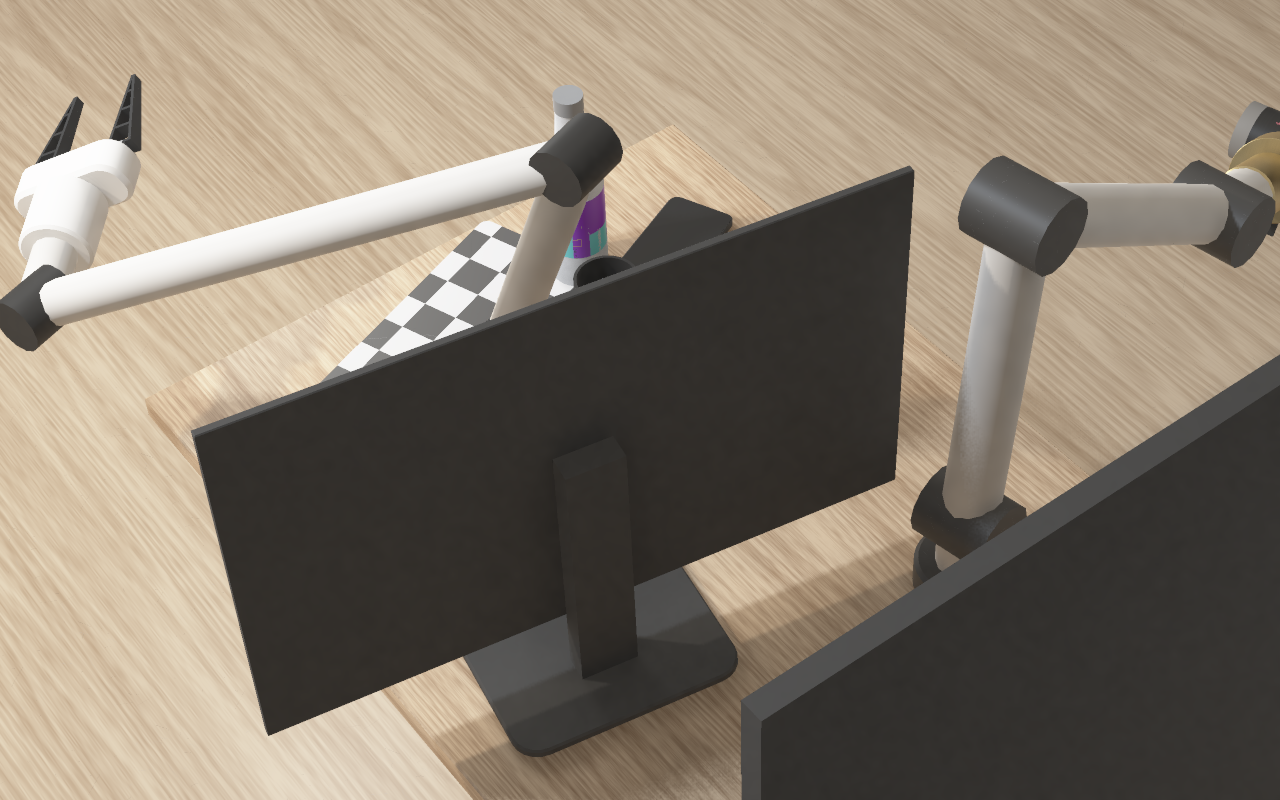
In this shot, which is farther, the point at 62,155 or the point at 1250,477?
the point at 62,155

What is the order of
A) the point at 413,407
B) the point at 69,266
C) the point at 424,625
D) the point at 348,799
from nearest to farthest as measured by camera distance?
the point at 413,407 < the point at 424,625 < the point at 69,266 < the point at 348,799

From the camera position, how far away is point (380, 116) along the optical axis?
12.442ft

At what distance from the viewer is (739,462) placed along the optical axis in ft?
6.991

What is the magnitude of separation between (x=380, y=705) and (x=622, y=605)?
96.0 centimetres

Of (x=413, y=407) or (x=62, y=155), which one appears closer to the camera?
(x=413, y=407)

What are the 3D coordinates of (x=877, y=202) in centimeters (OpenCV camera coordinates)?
(19.1, -15.9, 198.5)

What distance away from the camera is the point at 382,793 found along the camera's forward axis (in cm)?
294.7

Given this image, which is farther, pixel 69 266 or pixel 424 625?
pixel 69 266

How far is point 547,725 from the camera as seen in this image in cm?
216.0

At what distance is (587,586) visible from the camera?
2.104 m

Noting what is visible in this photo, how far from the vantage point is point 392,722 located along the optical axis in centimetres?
301.7

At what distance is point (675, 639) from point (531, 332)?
1.419 feet

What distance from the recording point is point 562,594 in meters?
2.141

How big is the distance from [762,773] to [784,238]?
561mm

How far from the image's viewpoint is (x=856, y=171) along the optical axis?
3.670 metres

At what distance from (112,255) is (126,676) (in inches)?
30.44

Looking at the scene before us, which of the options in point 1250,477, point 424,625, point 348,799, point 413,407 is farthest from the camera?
point 348,799

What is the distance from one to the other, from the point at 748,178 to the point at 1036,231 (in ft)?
5.785

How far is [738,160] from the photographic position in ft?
12.125

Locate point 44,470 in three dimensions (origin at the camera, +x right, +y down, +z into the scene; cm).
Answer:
(-80.0, 9.5, 331.8)

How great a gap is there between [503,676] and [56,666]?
1.087 meters

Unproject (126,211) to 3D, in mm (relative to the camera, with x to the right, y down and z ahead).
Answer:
(-762, -280, 3665)
